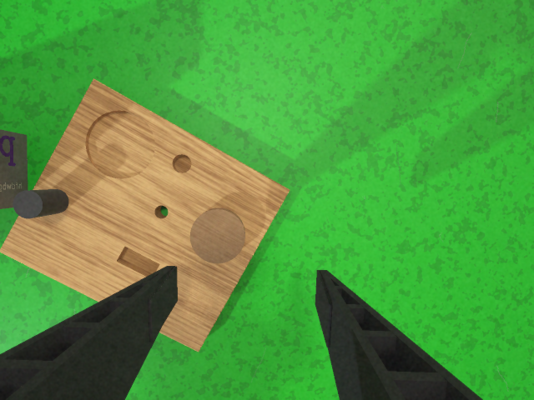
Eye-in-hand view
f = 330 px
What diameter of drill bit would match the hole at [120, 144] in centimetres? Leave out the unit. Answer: 3.9
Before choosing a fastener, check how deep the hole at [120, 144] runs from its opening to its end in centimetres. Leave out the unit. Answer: 0.4
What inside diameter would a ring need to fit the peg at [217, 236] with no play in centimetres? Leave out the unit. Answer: 3.1
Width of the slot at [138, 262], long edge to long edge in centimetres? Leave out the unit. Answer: 1.0
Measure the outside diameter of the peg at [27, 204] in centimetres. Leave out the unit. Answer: 1.4
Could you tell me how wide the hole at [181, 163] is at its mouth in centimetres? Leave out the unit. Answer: 1.1
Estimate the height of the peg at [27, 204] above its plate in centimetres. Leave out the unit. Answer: 2.5
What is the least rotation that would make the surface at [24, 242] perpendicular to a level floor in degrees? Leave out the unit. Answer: 90
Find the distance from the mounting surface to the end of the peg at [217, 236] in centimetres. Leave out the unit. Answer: 1.0
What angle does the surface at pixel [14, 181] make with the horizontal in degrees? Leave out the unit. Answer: 90
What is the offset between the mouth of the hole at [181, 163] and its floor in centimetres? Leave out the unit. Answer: 0.7
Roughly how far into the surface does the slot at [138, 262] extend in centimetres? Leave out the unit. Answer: 0.8
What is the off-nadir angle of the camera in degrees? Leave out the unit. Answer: 5
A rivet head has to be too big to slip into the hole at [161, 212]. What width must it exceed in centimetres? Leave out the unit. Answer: 0.8
